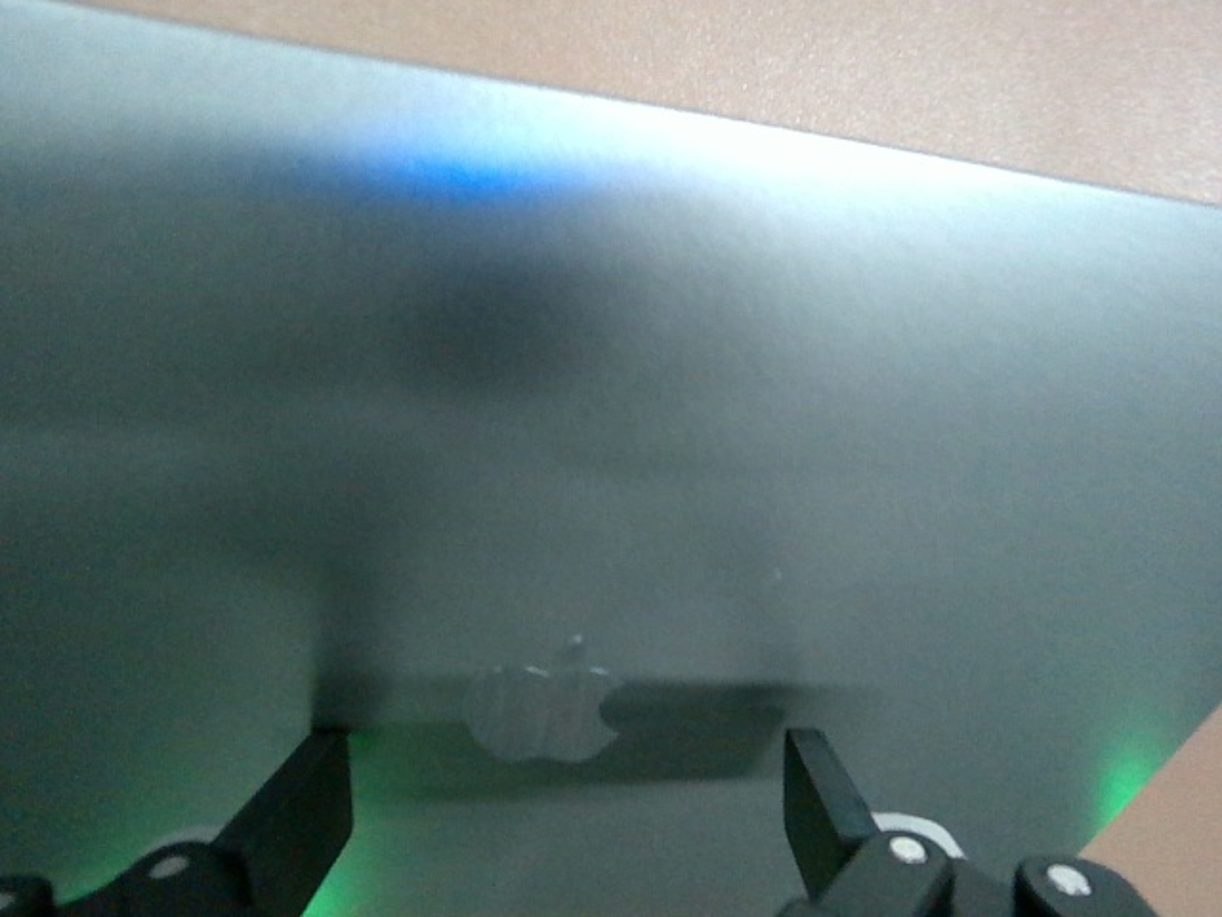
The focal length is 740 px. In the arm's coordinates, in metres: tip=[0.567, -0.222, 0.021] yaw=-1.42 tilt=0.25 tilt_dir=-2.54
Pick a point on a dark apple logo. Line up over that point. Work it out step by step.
Dark apple logo: pixel (545, 705)
Going straight down, the gripper lands at: (569, 734)
Error right in the picture ≈ -0.005 m
Error up in the picture ≈ 0.009 m
Picture right, in the arm's axes = (cos(yaw), sin(yaw)) = (cos(-1.42), sin(-1.42)) = (0.150, -0.989)
Picture up, in the arm's axes = (-sin(yaw), cos(yaw)) = (0.989, 0.150)
Move = error right · picture right + error up · picture up = -0.005 · (0.150, -0.989) + 0.009 · (0.989, 0.150) = (0.008, 0.006) m
Target = tip + move = (0.567, -0.222) + (0.008, 0.006) = (0.575, -0.216) m
Distance to move = √(0.008² + 0.006²) = 0.010 m
Lined up to begin with (within 0.02 m)? 0.010 < 0.02, so yes
